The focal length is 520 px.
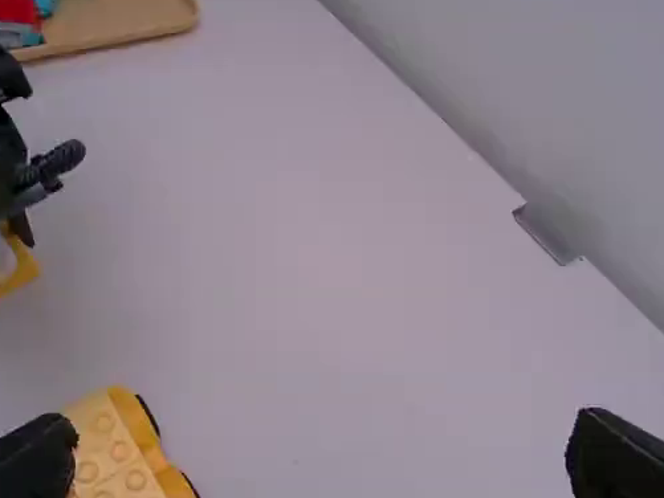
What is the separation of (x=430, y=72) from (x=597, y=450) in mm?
514

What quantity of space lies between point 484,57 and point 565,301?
239 mm

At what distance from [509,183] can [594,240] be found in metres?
0.096

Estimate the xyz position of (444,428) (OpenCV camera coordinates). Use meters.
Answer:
(0.072, 0.115, 0.332)

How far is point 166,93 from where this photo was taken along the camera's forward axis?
45.1cm

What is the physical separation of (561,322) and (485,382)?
0.311 ft

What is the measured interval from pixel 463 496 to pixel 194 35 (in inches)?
18.22

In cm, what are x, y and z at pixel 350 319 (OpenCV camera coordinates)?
(1.3, 4.9, 36.3)

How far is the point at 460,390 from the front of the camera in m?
0.351

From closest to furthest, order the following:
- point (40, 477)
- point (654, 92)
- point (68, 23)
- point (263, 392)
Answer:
point (40, 477) → point (263, 392) → point (654, 92) → point (68, 23)

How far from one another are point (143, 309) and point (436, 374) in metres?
0.198

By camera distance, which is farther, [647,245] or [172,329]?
[647,245]

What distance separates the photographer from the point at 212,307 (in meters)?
0.342

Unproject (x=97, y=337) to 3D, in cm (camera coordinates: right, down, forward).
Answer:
(-14.3, 5.4, 31.1)

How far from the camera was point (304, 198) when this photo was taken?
41.8 centimetres

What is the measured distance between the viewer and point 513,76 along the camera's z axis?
47.7 centimetres

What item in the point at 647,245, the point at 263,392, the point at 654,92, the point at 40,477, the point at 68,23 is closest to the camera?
the point at 40,477

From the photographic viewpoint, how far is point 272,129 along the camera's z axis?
45.6 cm

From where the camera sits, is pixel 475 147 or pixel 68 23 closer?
pixel 68 23

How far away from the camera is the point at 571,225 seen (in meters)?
0.483

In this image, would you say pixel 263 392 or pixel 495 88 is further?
pixel 495 88

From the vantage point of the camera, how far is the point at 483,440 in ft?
1.095

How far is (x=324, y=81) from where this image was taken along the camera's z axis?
1.690 ft
